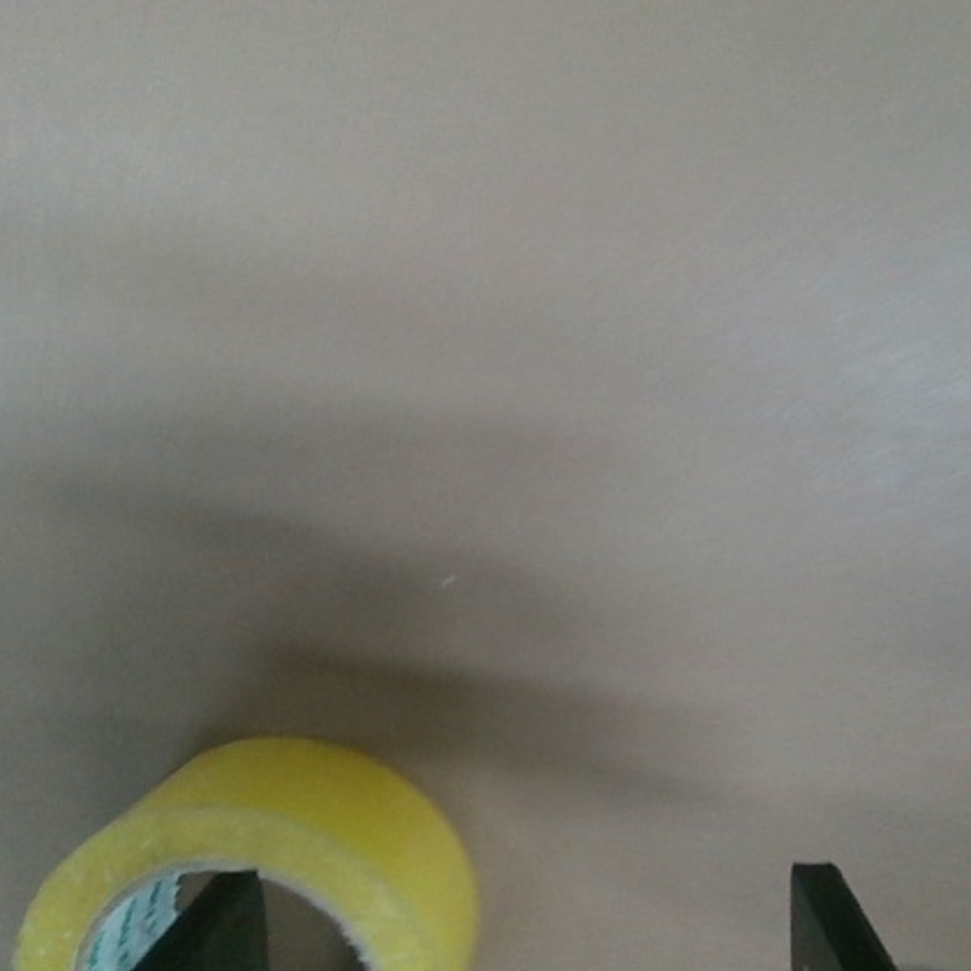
left/right shift for the tape at (301, 810)	5.9 centimetres to the left
range to the tape at (301, 810)	21.8 centimetres
